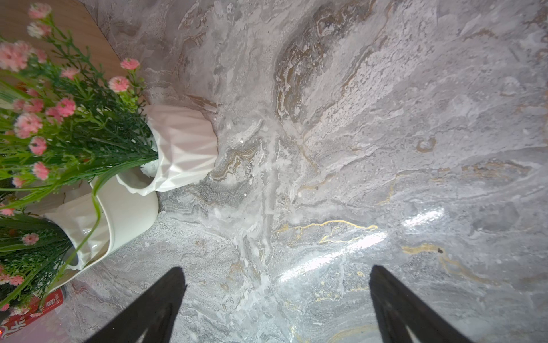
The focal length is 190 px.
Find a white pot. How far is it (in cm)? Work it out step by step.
Pixel: (183, 133)
Edges: (157, 190), (190, 109)
Span in pixels = √((190 - 157)² + (190 - 109)²) = 87 px
True span ≈ 9.2 cm
Depth = focal length · true span / span in pixels = 190 · 9.2 / 87 = 20.1 cm
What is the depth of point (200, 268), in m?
0.302
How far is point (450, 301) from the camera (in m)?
0.182
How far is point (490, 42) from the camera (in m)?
0.142
